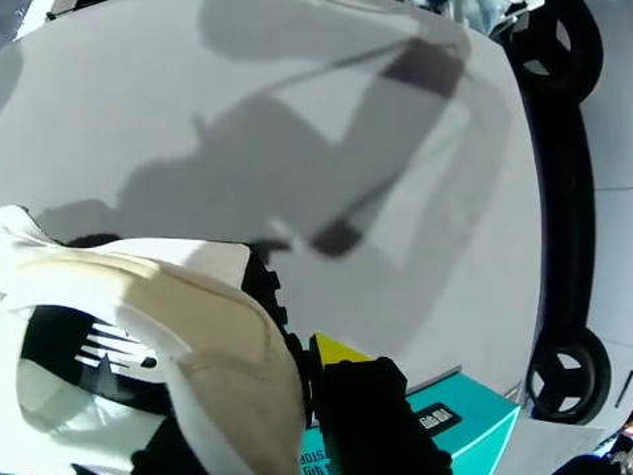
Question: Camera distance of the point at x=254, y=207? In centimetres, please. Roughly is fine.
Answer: Around 28 cm.

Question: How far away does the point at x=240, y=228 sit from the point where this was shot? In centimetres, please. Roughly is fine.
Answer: Around 28 cm.

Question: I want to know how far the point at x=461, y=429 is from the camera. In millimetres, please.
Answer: Around 255 mm.

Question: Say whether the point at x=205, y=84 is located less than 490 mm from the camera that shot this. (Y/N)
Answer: Y.

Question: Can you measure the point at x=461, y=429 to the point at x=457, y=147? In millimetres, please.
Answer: Around 387 mm.

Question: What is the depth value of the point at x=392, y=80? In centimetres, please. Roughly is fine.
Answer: Around 33 cm.

